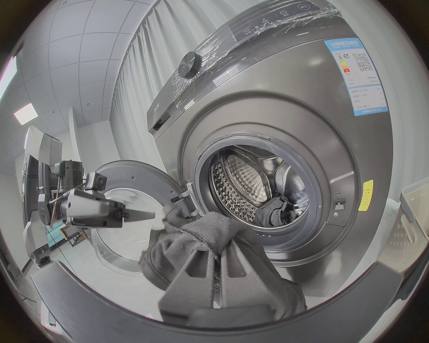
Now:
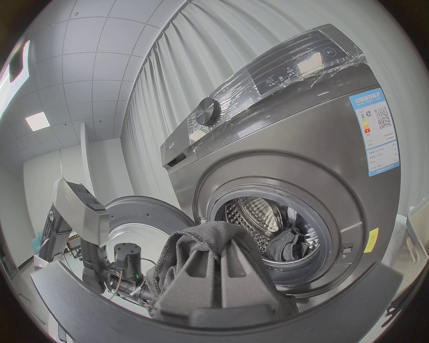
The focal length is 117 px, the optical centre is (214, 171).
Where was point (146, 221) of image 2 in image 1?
[131, 185]
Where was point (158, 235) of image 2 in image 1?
[144, 199]
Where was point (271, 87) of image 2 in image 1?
[247, 34]
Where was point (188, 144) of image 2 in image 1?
[171, 101]
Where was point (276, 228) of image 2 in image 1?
[265, 198]
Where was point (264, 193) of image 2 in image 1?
[246, 139]
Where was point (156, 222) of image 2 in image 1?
[141, 185]
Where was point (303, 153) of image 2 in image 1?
[282, 92]
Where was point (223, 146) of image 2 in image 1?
[205, 95]
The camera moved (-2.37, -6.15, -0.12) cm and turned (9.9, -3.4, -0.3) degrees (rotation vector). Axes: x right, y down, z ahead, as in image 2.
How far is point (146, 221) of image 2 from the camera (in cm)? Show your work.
Match in image 1: (131, 185)
Lens distortion: too large to triangulate
Depth by eye ≈ 30.8 cm
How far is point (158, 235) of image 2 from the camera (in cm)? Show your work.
Match in image 1: (144, 199)
Lens distortion: too large to triangulate
Depth by eye ≈ 31.3 cm
